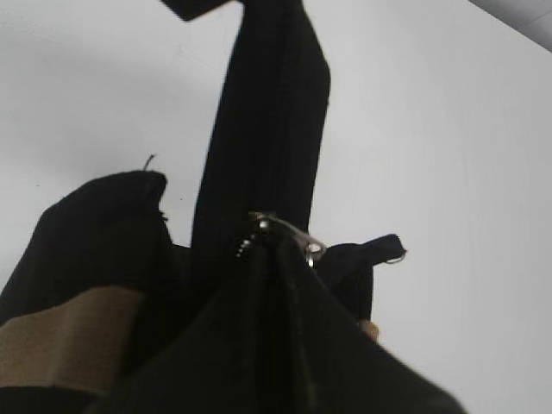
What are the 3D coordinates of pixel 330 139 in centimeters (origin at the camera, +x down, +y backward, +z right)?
(-4.8, -38.8, 4.8)

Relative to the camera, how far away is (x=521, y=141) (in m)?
0.55

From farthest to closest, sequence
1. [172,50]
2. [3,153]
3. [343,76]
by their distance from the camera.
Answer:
1. [343,76]
2. [172,50]
3. [3,153]

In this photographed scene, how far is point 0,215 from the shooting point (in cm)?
24.3

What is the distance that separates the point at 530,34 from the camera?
69.1 centimetres

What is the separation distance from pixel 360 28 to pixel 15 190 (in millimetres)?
370

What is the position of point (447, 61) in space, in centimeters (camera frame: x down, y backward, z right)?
(-16.1, -52.8, 21.0)

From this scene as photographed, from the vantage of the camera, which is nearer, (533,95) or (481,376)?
(481,376)

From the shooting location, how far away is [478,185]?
472 millimetres

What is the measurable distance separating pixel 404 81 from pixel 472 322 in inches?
10.16

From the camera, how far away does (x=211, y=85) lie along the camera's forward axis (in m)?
0.34

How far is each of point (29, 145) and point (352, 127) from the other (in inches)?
10.57

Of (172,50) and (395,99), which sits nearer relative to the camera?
(172,50)

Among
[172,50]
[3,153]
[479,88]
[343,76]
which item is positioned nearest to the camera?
[3,153]

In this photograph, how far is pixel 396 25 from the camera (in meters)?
0.50

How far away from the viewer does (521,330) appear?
423mm

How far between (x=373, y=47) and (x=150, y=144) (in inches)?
11.21

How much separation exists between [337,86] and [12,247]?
0.30 m

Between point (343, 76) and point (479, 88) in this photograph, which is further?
point (479, 88)

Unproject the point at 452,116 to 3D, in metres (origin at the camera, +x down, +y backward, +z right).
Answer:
(-0.088, -0.494, 0.202)

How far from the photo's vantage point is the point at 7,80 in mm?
270

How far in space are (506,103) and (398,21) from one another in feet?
0.62

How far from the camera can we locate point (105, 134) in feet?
0.95
